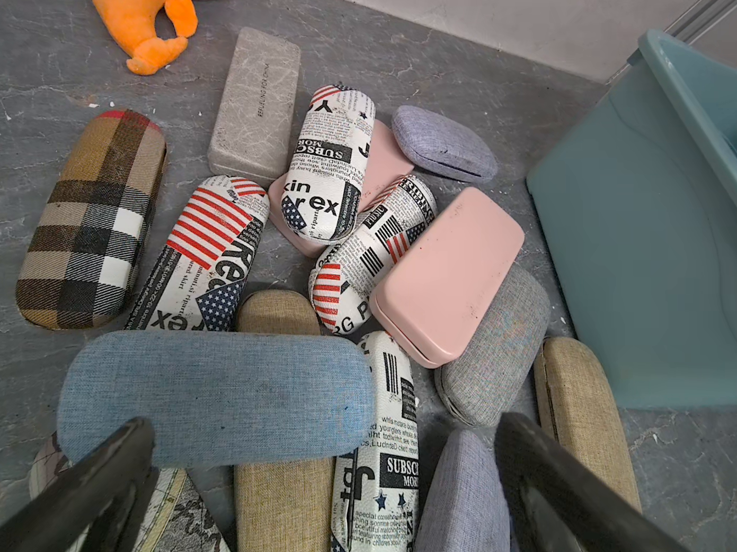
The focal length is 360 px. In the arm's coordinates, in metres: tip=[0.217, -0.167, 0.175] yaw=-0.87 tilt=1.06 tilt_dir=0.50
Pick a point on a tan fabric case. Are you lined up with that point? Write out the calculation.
Tan fabric case: pixel (282, 492)
Going straight down, the gripper lands at: (260, 458)
Gap right in the image: about 0.020 m
Gap up in the image: about -0.014 m
Image right, in the arm's axes = (cos(yaw), sin(yaw)) = (cos(-0.87), sin(-0.87)) = (0.645, -0.764)
Image up, in the arm's axes = (-sin(yaw), cos(yaw)) = (0.764, 0.645)
Move = gap right * image right + gap up * image up = 0.020 * (0.645, -0.764) + (-0.014) * (0.764, 0.645) = (0.002, -0.024) m
New position = tip + move = (0.217, -0.167) + (0.002, -0.024) = (0.219, -0.191) m
Distance to move = sqrt(0.002^2 + (-0.024)^2) = 0.024 m
Lined up (within 0.02 m)? 0.024 >= 0.02, so no
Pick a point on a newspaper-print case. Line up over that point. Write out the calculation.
Newspaper-print case: pixel (376, 461)
Going straight down, the gripper lands at: (260, 458)
Gap right in the image: about 0.069 m
Gap up in the image: about -0.001 m
Image right, in the arm's axes = (cos(yaw), sin(yaw)) = (cos(-0.87), sin(-0.87)) = (0.645, -0.764)
Image up, in the arm's axes = (-sin(yaw), cos(yaw)) = (0.764, 0.645)
Move = gap right * image right + gap up * image up = 0.069 * (0.645, -0.764) + (-0.001) * (0.764, 0.645) = (0.044, -0.053) m
New position = tip + move = (0.217, -0.167) + (0.044, -0.053) = (0.261, -0.220) m
Distance to move = sqrt(0.044^2 + (-0.053)^2) = 0.069 m
Already lined up (within 0.02 m)? 0.069 >= 0.02, so no
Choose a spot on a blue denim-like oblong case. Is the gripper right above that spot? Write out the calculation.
Blue denim-like oblong case: pixel (215, 394)
Going straight down, the gripper lands at: (260, 458)
Gap right in the image: about -0.026 m
Gap up in the image: about 0.026 m
Image right, in the arm's axes = (cos(yaw), sin(yaw)) = (cos(-0.87), sin(-0.87)) = (0.645, -0.764)
Image up, in the arm's axes = (-sin(yaw), cos(yaw)) = (0.764, 0.645)
Move = gap right * image right + gap up * image up = -0.026 * (0.645, -0.764) + 0.026 * (0.764, 0.645) = (0.003, 0.037) m
New position = tip + move = (0.217, -0.167) + (0.003, 0.037) = (0.220, -0.130) m
Distance to move = sqrt(0.003^2 + 0.037^2) = 0.037 m
Lined up (within 0.02 m)? 0.037 >= 0.02, so no
